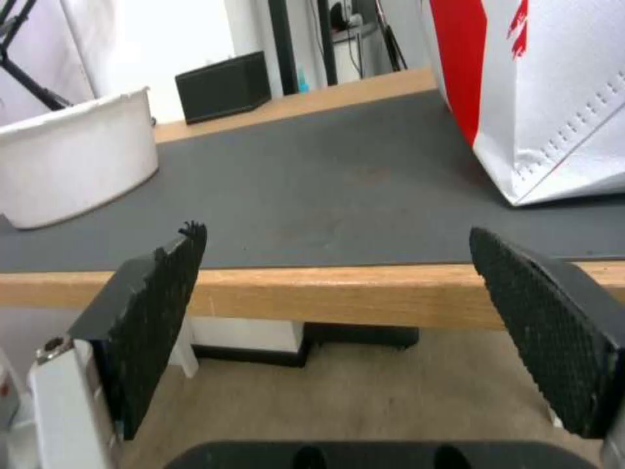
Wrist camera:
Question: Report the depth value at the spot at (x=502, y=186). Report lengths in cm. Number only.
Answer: 21.0

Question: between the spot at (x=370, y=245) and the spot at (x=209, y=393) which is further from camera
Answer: spot at (x=209, y=393)

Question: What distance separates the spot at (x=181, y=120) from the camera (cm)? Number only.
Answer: 95.4

